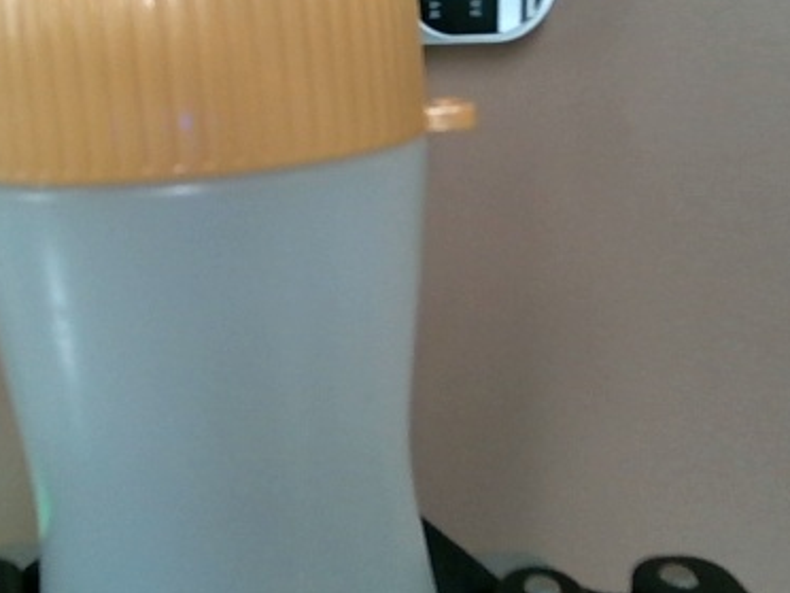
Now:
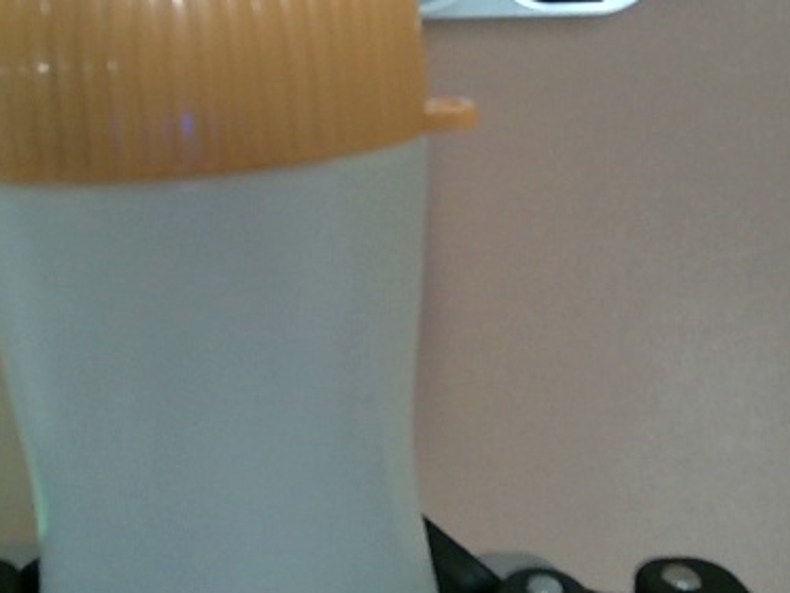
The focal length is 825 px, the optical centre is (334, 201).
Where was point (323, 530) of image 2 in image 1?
moved
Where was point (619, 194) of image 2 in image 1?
[534, 231]
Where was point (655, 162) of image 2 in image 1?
[567, 199]
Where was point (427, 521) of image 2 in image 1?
on the gripper
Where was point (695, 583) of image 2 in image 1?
on the gripper
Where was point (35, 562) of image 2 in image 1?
on the gripper
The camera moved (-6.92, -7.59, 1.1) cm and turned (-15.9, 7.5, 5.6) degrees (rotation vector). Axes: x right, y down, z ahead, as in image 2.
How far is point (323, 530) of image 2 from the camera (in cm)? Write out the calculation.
Same point in image 1: it moved, so can't triangulate
Depth: about 9.8 cm
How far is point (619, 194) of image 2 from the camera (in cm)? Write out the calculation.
Same point in image 1: (534, 231)
Lens distortion: small
Without the rotation = (534, 231) rotated by (15.9, -7.5, -5.6) degrees = (417, -15)
Disparity in y = -15 - 194 = -209 px
Pixels from centre = -15 - 201 = -216 px
Depth = (focal length * move down - pixels from centre * move ahead) / disparity = (825 * (-7.59) - (-216) * 1.1) / (-209) = (-6261.75 - (-237.6)) / (-209) = -6024.15 / (-209) = 28.8 cm
